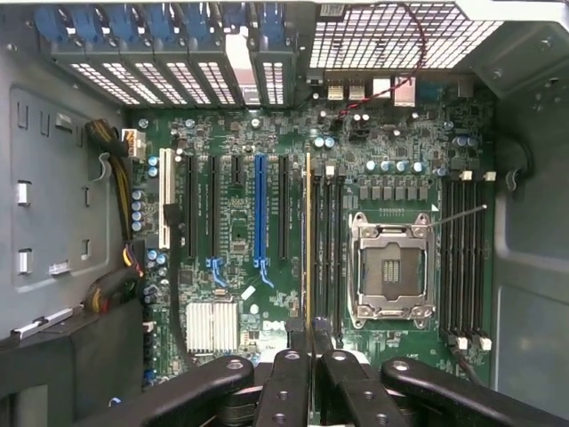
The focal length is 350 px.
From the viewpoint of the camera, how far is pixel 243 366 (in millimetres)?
99

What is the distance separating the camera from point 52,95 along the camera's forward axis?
214 mm

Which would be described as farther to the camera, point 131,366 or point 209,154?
point 209,154

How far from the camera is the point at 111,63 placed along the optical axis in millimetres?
214

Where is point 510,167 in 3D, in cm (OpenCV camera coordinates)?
(19.0, -4.2, 29.0)

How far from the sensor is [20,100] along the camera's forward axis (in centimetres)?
18.9

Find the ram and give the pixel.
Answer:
[309, 248]

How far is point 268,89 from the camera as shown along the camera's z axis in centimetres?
26.1

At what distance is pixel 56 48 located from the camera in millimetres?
201

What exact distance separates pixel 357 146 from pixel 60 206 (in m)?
0.233

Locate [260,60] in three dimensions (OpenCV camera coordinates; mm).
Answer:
(-14, -96, 211)

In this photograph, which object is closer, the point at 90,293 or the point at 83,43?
the point at 83,43

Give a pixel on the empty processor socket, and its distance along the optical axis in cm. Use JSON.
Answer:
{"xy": [388, 267], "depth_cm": 30.7}

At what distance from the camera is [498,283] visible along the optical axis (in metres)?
0.302

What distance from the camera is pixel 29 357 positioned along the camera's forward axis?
0.182 metres

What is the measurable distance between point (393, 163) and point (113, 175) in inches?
9.44

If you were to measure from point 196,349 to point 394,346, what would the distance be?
17.4cm

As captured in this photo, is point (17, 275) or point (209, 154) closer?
point (17, 275)

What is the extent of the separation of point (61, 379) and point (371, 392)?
18.7cm
